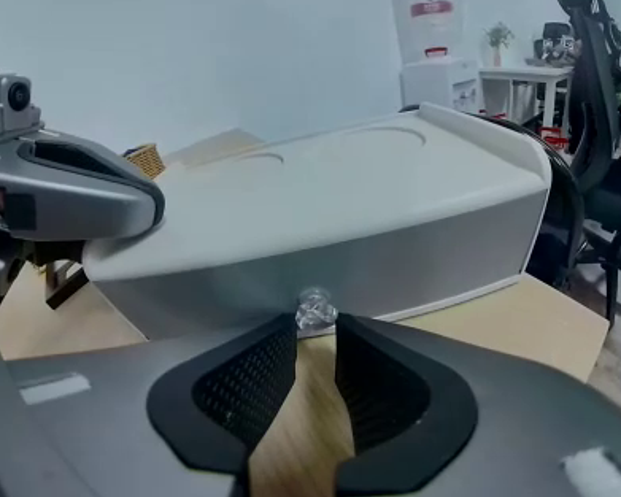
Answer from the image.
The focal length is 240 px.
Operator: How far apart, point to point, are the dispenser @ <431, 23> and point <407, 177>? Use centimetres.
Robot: 122.3 cm
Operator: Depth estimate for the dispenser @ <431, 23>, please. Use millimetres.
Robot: 701 mm
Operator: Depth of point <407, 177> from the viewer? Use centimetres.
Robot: 11.0 cm
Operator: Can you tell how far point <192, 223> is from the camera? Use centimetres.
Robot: 13.0 cm
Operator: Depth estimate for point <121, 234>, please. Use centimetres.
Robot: 10.8 cm
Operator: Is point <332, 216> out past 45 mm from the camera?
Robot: Yes
